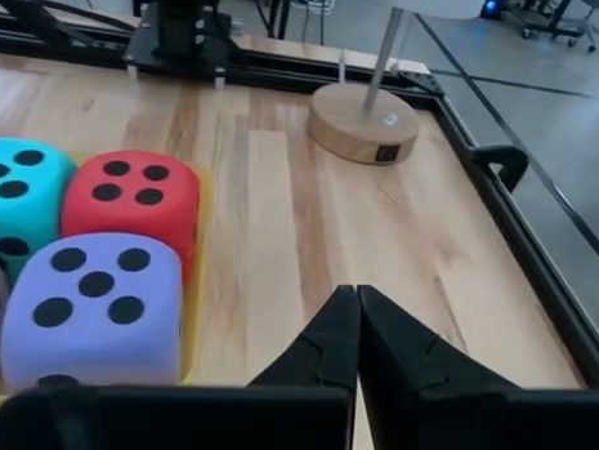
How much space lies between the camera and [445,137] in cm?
57.3

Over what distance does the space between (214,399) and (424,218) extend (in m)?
0.43

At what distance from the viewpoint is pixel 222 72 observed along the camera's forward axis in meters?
0.54

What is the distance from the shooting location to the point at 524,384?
0.31 metres

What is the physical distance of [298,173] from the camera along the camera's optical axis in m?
0.46

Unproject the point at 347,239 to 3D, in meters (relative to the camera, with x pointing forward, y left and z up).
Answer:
(0.395, -0.045, -0.014)

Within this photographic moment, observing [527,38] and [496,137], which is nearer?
[496,137]

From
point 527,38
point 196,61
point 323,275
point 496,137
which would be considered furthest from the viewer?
point 527,38

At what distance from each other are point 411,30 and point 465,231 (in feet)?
12.19

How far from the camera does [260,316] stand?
32.0cm

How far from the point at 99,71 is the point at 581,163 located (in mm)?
2743

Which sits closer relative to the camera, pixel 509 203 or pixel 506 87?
pixel 509 203

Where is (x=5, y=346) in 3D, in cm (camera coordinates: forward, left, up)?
(19.8, 13.6, -5.6)

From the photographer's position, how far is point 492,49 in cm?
364.9

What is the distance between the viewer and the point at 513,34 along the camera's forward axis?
13.501ft

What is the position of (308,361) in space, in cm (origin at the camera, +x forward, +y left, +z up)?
(6.5, -0.1, -2.1)

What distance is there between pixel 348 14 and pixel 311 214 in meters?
3.48

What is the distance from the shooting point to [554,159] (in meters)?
2.42

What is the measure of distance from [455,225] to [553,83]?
11.974 feet

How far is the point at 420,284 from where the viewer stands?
370 millimetres

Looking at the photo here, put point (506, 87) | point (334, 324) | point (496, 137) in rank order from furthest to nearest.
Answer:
1. point (506, 87)
2. point (496, 137)
3. point (334, 324)

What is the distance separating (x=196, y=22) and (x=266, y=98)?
4.85 inches

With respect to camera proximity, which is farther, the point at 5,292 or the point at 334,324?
the point at 5,292
